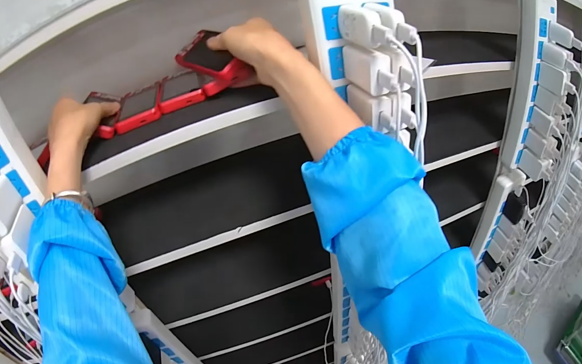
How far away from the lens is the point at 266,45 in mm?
277

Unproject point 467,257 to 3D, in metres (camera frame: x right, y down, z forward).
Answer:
(0.151, 0.057, 0.228)

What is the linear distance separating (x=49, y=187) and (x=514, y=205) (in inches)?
30.56

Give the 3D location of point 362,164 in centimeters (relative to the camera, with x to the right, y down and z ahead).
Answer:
(5.4, -1.4, 23.3)

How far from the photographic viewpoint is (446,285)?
20.0 centimetres

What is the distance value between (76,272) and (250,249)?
0.380 meters

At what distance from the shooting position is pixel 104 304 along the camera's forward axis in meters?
0.215

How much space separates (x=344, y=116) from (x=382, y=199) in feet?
0.258

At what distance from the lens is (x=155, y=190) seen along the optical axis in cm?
51.5

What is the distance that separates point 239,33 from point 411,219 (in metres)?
0.239

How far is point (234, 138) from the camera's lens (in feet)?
1.836

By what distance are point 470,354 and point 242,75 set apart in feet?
1.172

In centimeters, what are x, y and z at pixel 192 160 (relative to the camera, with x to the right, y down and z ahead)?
(-18.1, -4.3, 55.9)

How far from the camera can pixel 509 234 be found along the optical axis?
570mm

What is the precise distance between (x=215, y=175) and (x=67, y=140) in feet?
0.954

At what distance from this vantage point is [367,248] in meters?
0.248

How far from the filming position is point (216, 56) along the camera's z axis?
376mm

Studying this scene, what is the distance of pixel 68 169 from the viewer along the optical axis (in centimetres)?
24.3
